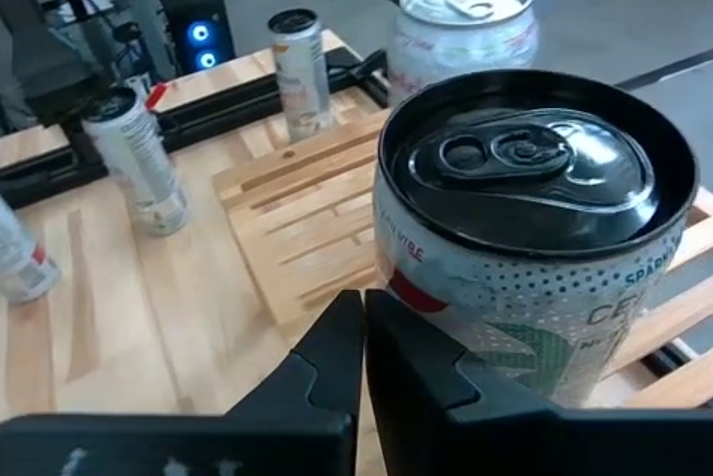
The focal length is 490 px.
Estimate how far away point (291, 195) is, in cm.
31.6
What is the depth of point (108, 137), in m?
0.44
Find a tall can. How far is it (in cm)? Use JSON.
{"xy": [535, 183], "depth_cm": 9.9}
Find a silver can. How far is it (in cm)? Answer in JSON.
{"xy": [122, 129], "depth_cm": 43.9}
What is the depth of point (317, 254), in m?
0.28
